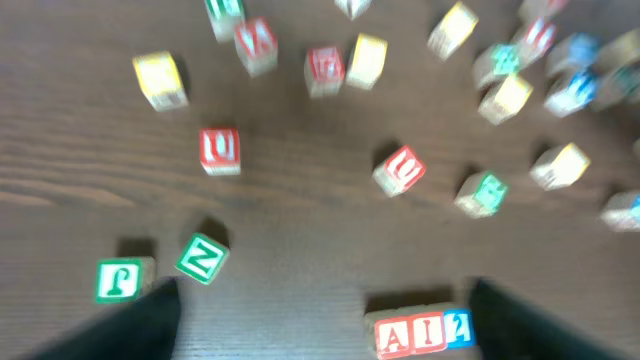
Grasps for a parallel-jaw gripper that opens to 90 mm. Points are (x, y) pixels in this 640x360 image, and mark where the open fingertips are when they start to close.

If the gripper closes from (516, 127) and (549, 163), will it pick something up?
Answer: No

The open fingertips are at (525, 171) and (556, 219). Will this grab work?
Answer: No

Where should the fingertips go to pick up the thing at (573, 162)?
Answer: [[534, 146], [565, 192]]

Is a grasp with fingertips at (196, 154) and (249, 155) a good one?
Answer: Yes

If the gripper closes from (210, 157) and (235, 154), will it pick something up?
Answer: No

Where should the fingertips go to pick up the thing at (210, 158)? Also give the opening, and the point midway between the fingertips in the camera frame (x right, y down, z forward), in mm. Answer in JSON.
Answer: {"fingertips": [[192, 157], [252, 154]], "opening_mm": 52, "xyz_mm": [-88, -22, 288]}

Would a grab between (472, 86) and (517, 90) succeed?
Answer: Yes

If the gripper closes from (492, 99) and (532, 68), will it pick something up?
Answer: No

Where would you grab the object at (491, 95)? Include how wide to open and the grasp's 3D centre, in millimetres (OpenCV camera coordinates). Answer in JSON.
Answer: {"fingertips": [[463, 89], [529, 100]], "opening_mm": 83, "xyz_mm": [194, -94, 358]}

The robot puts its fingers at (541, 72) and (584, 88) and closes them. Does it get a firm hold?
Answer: Yes

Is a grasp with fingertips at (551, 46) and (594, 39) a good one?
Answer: No

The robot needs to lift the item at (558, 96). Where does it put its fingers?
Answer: [[548, 45], [578, 114]]

